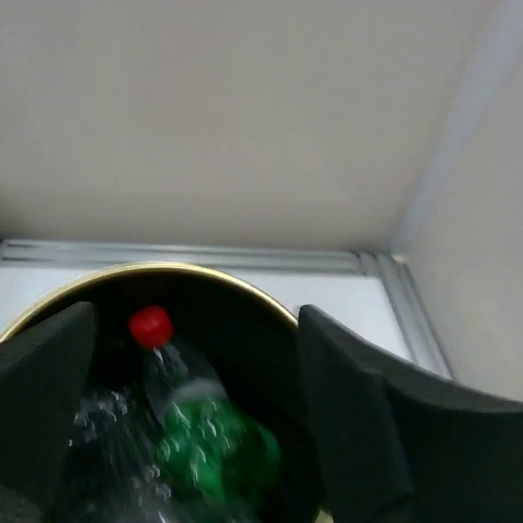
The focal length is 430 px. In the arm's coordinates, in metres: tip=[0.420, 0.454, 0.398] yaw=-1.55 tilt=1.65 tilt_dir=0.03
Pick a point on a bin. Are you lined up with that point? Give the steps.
Bin: at (241, 327)
Spot straight below the gripper: (174, 463)
Offset right in the picture ~ 0.044 m
Offset up in the picture ~ 0.099 m
Picture right, in the arm's axes = (cos(yaw), sin(yaw)) = (cos(-1.55), sin(-1.55)) = (0.021, -1.000)
Picture up, in the arm's axes = (-sin(yaw), cos(yaw)) = (1.000, 0.021)
Move = offset right * picture right + offset up * picture up = 0.044 * (0.021, -1.000) + 0.099 * (1.000, 0.021) = (0.100, -0.042) m
Target = tip + move = (0.420, 0.454) + (0.100, -0.042) = (0.520, 0.412) m
Length of the move = sqrt(0.100**2 + (-0.042)**2) = 0.108 m
Lined up (within 0.02 m)? 0.108 >= 0.02, so no
